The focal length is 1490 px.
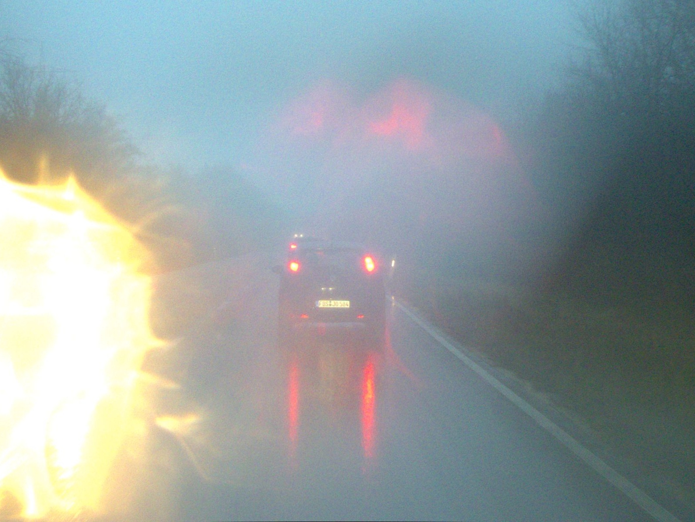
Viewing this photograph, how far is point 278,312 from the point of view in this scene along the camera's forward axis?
22205 millimetres

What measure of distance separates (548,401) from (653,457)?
379 centimetres

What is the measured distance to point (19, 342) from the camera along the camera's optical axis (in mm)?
22399

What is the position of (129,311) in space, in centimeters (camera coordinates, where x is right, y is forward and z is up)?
(-331, 2257, -77)

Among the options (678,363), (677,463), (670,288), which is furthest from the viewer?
(670,288)

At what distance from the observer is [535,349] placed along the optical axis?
19010mm

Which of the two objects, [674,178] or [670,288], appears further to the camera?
[670,288]

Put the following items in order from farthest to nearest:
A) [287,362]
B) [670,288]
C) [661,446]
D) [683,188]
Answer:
1. [670,288]
2. [683,188]
3. [287,362]
4. [661,446]

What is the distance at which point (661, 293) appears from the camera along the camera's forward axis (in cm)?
3030

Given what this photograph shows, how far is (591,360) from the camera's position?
16948 millimetres

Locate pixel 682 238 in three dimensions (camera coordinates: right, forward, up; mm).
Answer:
(6113, 27268, 414)

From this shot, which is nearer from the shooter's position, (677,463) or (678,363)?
(677,463)

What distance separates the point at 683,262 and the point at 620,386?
568 inches

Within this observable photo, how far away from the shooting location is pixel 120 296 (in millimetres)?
22659

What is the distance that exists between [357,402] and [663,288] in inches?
413

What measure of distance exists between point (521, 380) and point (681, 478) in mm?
6716

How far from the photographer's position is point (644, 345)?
797 inches

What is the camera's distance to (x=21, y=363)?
2239 centimetres

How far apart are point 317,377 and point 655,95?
42.0ft

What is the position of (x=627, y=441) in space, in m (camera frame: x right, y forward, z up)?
(2.10, 11.18, -1.34)

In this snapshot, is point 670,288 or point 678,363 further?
point 670,288

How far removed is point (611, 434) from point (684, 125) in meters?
20.9

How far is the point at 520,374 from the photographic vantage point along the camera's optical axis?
55.6 feet
